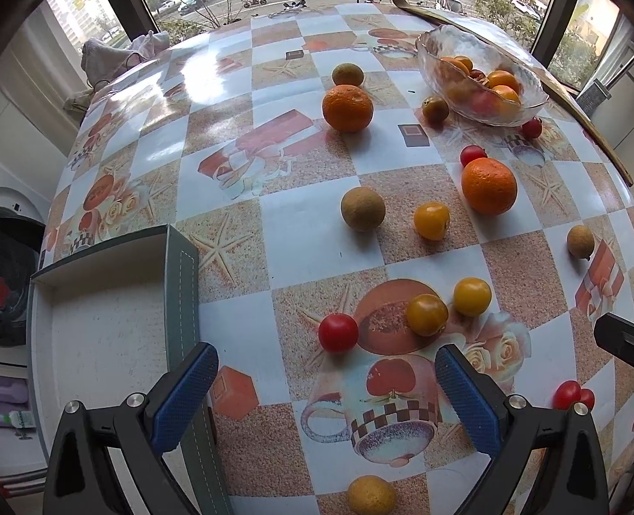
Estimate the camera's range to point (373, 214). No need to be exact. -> around 14 cm
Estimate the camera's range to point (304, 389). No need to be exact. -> around 13 cm
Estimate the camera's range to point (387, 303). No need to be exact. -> around 14 cm
